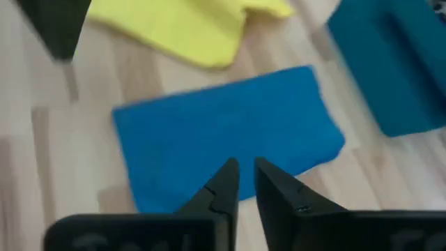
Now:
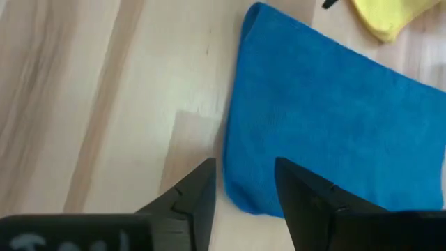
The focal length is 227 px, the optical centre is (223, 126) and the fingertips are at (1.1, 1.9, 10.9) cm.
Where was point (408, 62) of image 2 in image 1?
[257, 65]
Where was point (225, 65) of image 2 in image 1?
[115, 148]
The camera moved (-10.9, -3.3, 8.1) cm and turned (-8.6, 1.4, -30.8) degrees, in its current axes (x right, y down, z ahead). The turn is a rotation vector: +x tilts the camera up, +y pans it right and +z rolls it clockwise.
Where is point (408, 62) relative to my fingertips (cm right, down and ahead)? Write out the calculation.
Match in image 1: (257, 65)
Lens distortion: small
Without the rotation = (257, 65) rotated by (8.6, -1.4, 30.8) degrees = (290, 55)
Disparity in x = 290 − 408 = -118 px
Pixels from centre = 290 − 223 = 67 px
Depth = (focal length × move right − pixels from centre × move ahead) / disparity = (227 × (-10.9) − 67 × 8.1) / (-118) = (-2474.3 − 542.7) / (-118) = -3017 / (-118) = 25.6 cm
Right of the camera ≈ 21.2 cm
Down from the camera ≈ -7.3 cm
Offset = (right, down, depth) − fingertips = (21.2, -7.3, 25.6) − (1.1, 1.9, 10.9) = (20.1, -9.2, 14.7) cm
Between the fingers? no
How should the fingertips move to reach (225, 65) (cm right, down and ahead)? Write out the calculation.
Match in image 1: (115, 148)
Lens distortion: small
Without the rotation = (115, 148) rotated by (8.6, -1.4, 30.8) degrees = (120, 54)
Disparity in x = 120 − 225 = -105 px
Pixels from centre = 120 − 223 = -103 px
Depth = (focal length × move right − pixels from centre × move ahead) / disparity = (227 × (-10.9) − (-103) × 8.1) / (-105) = (-2474.3 − (-834.3)) / (-105) = -1640 / (-105) = 15.6 cm
Right of the camera = (x − centre x) × depth / focal length = (225 − 223) × 15.6 / 227 = 0.1 cm
Down from the camera = (y − centre y) × depth / focal length = (65 − 126) × 15.6 / 227 = -4.2 cm
Offset = (right, down, depth) − fingertips = (0.1, -4.2, 15.6) − (1.1, 1.9, 10.9) = (-1.0, -6.1, 4.7) cm
Between the fingers? no
